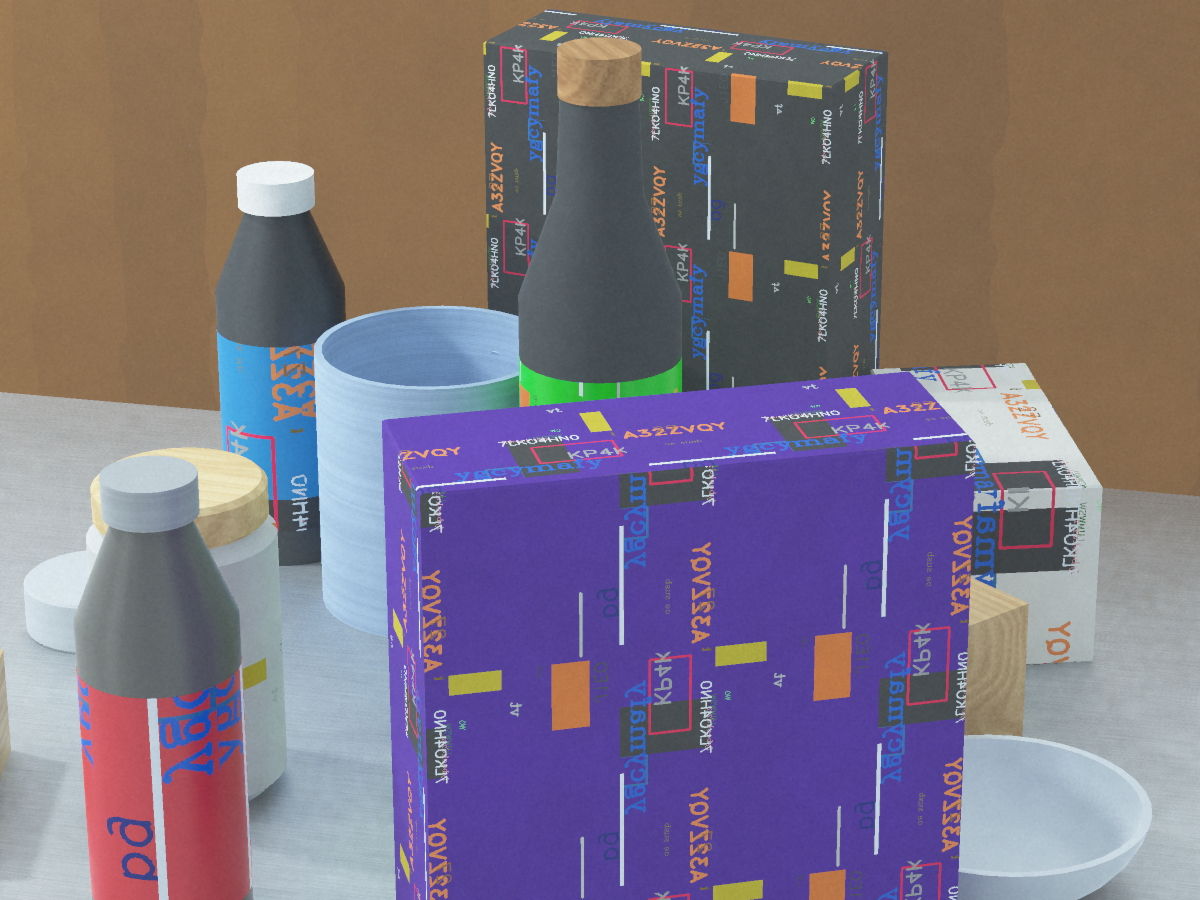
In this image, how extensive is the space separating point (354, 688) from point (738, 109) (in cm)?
26.5

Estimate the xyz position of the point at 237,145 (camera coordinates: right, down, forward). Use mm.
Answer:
(-185, -155, 1742)

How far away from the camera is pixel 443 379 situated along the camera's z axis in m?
1.35

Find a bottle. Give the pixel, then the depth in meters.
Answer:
(277, 343), 1.331 meters

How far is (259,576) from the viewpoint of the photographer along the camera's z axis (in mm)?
1150

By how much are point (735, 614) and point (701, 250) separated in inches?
15.04

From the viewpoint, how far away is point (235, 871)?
108.2 cm

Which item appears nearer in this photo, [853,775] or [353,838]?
[853,775]

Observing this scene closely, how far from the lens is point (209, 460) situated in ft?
3.84

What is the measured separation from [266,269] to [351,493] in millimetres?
100

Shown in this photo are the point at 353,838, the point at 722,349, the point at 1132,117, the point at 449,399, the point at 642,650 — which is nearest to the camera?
the point at 642,650

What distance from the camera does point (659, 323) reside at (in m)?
1.23

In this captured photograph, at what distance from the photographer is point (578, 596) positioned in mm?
960

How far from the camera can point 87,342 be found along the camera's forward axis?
5.921ft

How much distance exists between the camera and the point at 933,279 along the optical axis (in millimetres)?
1681

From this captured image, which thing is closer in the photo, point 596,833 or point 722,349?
point 596,833

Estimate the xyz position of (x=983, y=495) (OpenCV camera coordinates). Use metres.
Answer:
(0.140, 0.017, 1.251)

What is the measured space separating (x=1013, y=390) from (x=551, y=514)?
43.5 centimetres
